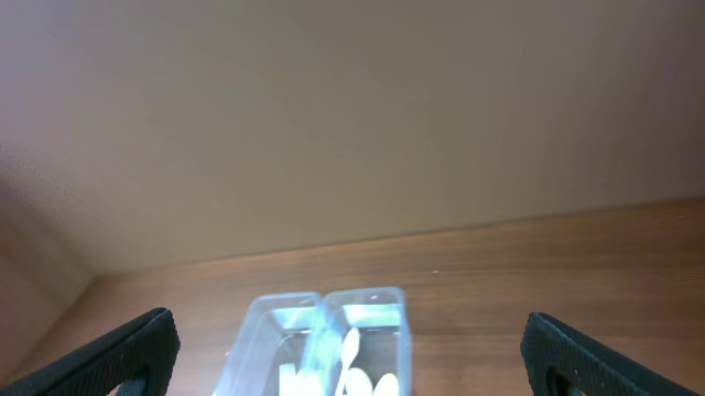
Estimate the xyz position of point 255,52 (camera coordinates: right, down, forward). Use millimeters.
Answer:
(-146, -225, 552)

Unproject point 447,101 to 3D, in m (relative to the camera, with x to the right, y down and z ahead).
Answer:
(0.154, -0.149, 0.559)

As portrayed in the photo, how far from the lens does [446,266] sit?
2.161 feet

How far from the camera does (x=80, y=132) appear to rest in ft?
2.33

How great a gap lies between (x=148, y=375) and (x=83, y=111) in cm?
77.8

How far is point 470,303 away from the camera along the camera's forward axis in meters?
0.58

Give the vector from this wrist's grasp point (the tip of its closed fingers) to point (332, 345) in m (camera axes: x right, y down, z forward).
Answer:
(-0.028, 0.215, 0.503)

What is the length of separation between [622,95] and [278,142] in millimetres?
548

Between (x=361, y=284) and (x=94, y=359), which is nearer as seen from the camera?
(x=94, y=359)

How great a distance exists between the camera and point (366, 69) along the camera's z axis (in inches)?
21.42

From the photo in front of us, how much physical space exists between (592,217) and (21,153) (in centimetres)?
116.7

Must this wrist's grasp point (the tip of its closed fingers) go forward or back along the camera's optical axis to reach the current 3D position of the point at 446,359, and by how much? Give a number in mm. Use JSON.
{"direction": "forward", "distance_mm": 432}

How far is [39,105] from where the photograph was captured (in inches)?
26.82

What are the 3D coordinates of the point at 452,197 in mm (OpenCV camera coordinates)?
(195, 1, 678)

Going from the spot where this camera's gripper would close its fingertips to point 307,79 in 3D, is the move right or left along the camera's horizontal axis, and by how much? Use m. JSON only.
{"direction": "left", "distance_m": 0.066}

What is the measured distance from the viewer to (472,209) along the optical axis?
688mm

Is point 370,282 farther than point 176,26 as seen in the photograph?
Yes

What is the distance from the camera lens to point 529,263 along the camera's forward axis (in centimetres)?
60.8

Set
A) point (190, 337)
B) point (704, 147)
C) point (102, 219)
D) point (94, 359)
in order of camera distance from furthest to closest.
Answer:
point (102, 219) > point (190, 337) > point (704, 147) > point (94, 359)

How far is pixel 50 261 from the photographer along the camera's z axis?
0.93 metres

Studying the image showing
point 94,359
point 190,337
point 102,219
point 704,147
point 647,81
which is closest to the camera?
point 94,359

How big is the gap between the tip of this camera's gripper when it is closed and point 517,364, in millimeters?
498

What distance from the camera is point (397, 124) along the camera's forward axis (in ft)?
1.96

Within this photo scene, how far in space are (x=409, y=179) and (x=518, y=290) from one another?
261 mm

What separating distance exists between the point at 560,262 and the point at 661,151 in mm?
233

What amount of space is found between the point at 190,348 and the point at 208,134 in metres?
0.42
